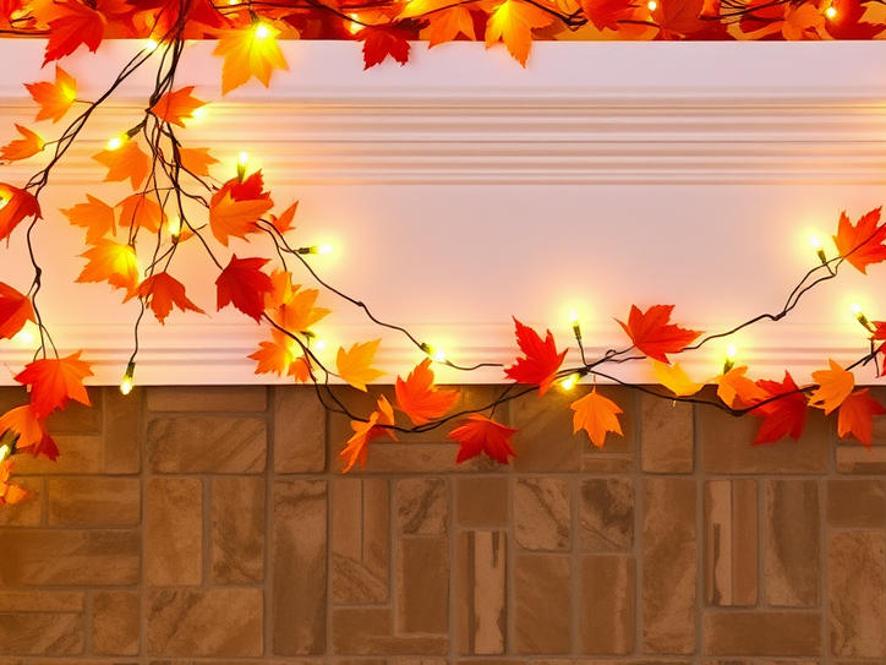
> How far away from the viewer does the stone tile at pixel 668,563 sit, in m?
1.49 meters or so.
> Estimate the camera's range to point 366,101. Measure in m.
1.38 meters or so.
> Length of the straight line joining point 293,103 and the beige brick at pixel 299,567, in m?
Estimated: 0.50 meters.
